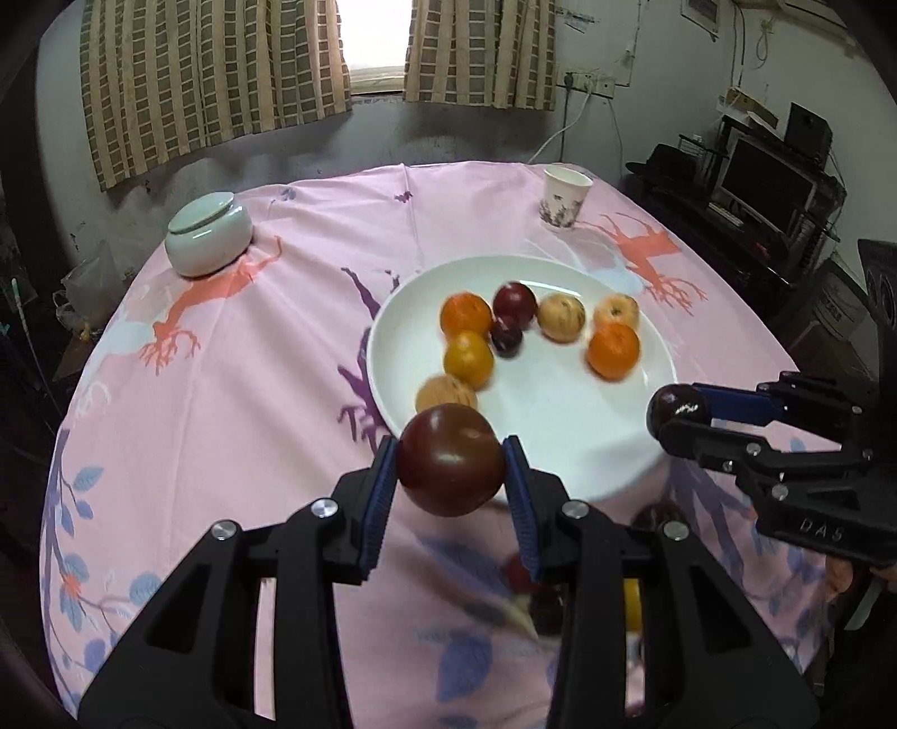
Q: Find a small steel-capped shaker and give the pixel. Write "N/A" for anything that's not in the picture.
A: N/A
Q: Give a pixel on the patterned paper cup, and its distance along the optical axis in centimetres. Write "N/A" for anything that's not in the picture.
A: (564, 197), 40.7 centimeters
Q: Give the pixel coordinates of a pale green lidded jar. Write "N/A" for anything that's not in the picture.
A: (208, 233)
